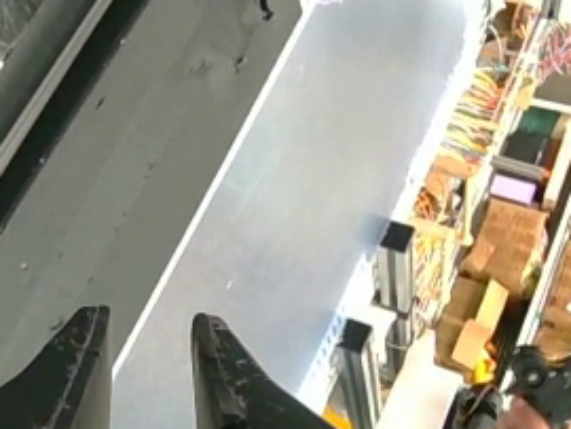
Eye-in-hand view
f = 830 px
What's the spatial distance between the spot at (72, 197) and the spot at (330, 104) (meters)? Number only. 0.279
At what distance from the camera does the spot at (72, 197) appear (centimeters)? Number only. 30.4
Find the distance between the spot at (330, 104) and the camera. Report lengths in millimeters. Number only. 553
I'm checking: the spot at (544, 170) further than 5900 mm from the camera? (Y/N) N
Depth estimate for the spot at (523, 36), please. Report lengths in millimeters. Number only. 3836
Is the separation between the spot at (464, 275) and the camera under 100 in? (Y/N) N
